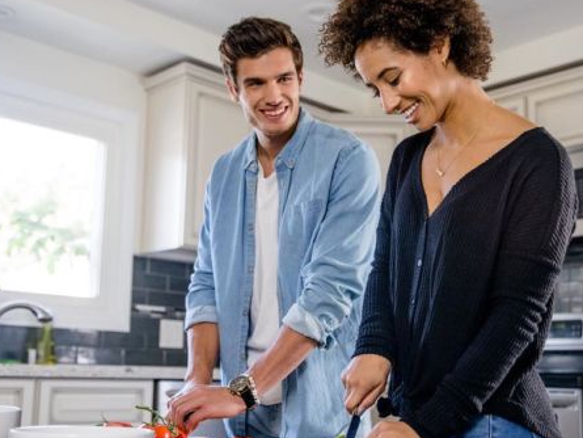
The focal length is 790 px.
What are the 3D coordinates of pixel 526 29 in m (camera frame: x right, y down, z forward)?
(1.18, -0.95, 3.96)

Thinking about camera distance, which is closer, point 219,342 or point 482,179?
point 482,179

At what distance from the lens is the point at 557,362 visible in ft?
13.0

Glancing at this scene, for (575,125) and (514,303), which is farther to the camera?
(575,125)

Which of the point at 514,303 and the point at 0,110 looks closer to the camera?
the point at 514,303

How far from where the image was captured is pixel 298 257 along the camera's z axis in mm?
1513

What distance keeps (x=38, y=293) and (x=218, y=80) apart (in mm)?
1344

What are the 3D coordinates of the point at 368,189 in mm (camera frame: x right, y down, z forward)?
(150, -57, 1525)

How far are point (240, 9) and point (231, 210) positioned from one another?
7.59ft

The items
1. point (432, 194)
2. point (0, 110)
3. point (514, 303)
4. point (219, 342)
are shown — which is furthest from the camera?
point (0, 110)

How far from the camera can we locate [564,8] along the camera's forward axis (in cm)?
373

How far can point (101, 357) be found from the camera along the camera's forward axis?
3725 mm

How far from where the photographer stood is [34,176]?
3.75m

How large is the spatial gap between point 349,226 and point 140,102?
281 centimetres

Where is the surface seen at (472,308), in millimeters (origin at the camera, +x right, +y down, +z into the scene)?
(251, 125, 1089)

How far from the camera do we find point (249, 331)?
5.10 feet

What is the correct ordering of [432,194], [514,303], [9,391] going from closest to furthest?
[514,303] < [432,194] < [9,391]

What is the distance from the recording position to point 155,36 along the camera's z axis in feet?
12.2

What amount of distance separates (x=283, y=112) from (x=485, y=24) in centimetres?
48

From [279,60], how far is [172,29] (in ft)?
7.62

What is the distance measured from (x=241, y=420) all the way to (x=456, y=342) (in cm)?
53

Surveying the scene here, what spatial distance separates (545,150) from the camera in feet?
3.66

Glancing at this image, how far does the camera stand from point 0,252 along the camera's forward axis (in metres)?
3.55
